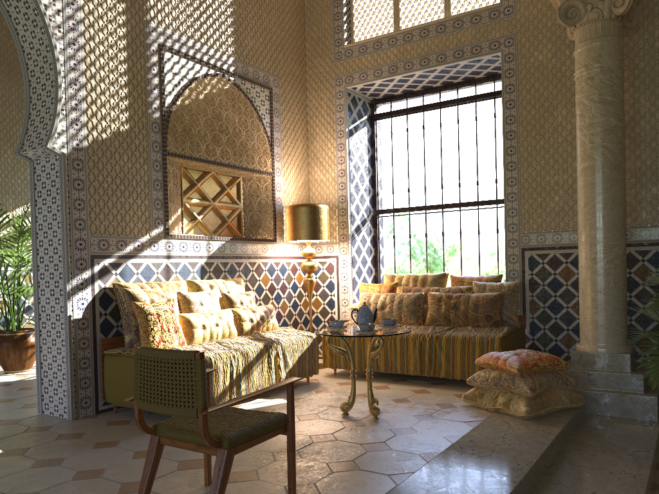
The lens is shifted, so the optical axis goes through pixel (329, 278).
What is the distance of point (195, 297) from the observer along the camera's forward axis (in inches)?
301

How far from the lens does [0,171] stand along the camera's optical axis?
10975mm

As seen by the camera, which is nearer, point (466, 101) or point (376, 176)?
point (466, 101)

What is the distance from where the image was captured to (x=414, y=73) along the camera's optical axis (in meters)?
9.63

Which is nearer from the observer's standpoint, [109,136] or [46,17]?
[46,17]

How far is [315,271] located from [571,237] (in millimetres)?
4103

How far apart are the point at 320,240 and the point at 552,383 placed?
4955 millimetres

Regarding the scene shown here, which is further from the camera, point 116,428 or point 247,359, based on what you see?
point 247,359

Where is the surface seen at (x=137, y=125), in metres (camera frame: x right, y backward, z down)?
(-2.53, -7.50, -2.01)

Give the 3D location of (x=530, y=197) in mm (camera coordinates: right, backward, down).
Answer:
(3041, -8615, -1235)

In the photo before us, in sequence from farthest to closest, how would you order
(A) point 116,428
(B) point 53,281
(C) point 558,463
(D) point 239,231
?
(D) point 239,231
(B) point 53,281
(A) point 116,428
(C) point 558,463

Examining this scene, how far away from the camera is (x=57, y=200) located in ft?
21.9

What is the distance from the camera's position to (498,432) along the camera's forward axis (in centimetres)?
576

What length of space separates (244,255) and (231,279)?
601 millimetres

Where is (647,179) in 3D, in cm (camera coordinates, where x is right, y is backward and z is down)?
(433, -776, -135)

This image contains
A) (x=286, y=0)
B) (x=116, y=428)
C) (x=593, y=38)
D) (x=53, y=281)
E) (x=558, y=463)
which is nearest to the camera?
(x=558, y=463)

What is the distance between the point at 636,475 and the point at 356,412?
9.58 feet

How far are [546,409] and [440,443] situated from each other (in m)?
1.60

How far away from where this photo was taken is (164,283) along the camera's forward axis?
25.1 feet

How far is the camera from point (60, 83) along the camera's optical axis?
655 centimetres

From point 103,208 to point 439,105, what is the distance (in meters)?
6.25

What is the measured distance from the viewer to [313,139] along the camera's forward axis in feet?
35.2

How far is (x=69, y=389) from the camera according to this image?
6616 mm
